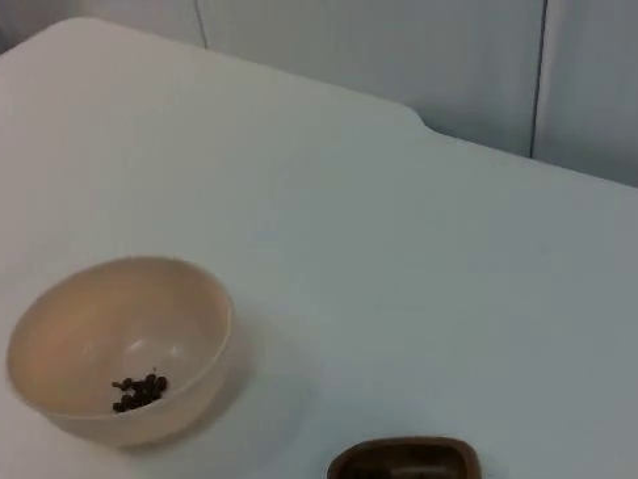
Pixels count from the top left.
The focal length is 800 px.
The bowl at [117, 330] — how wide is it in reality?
The breadth of the bowl at [117, 330] is about 5.7 inches.
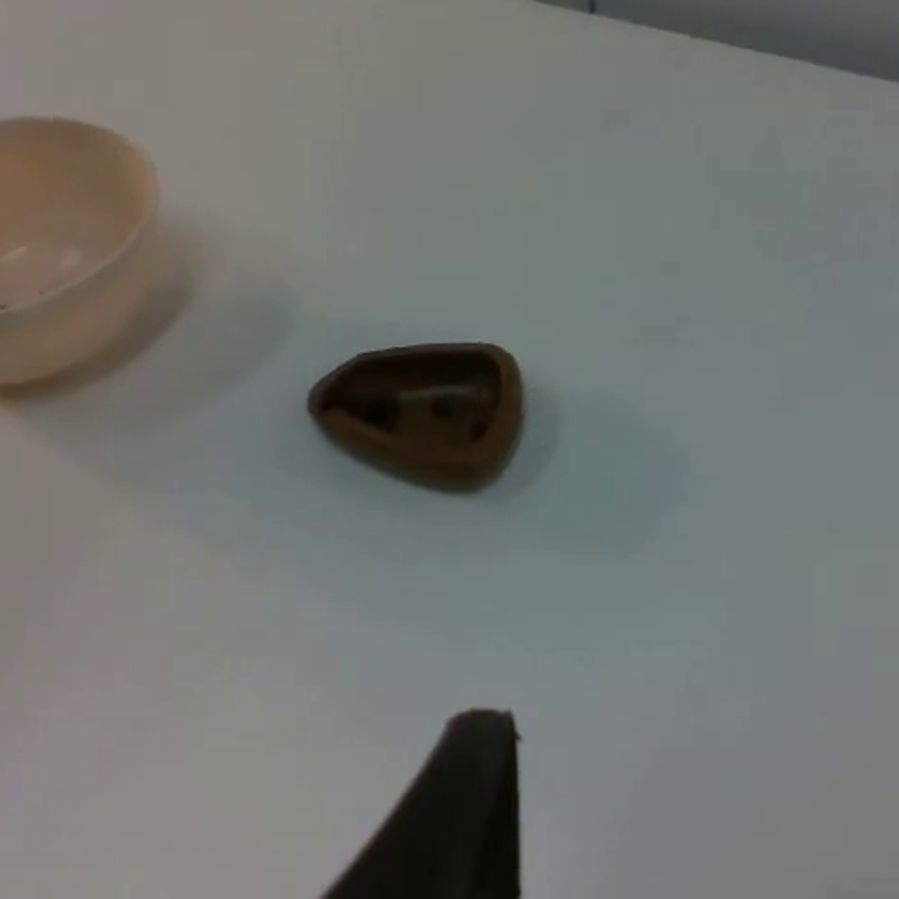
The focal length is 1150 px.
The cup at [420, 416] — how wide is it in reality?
The breadth of the cup at [420, 416] is about 3.6 inches.
